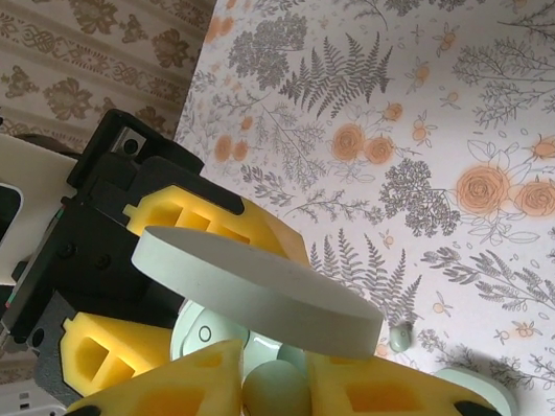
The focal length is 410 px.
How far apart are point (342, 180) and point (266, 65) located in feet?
0.72

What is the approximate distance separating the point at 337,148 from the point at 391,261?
13.7cm

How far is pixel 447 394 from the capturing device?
66mm

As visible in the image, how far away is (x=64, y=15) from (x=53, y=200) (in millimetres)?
584

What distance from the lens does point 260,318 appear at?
0.236 feet

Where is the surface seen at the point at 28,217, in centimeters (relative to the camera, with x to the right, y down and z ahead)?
(-8.8, 0.4, 14.2)

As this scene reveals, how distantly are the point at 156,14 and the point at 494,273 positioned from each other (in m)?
0.65

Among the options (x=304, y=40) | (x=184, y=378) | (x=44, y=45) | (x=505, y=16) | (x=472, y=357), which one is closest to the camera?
(x=184, y=378)

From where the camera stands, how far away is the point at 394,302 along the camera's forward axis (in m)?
0.37

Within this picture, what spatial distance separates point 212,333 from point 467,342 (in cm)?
28.5

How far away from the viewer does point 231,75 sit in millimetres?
605

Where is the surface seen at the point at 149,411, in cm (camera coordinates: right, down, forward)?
(-2.2, 3.5, 7.0)

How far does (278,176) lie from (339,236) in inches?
4.74

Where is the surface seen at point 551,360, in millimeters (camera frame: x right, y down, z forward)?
(191, 106, 286)

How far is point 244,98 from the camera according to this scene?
57.4 centimetres

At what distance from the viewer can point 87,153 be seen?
0.489 feet

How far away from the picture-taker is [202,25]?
74.2cm

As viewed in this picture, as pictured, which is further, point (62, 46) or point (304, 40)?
point (62, 46)

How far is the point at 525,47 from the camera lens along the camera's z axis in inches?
12.90

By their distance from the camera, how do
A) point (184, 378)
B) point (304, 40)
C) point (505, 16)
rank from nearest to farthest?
point (184, 378)
point (505, 16)
point (304, 40)

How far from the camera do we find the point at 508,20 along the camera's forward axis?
34.0cm

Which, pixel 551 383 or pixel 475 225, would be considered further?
pixel 475 225
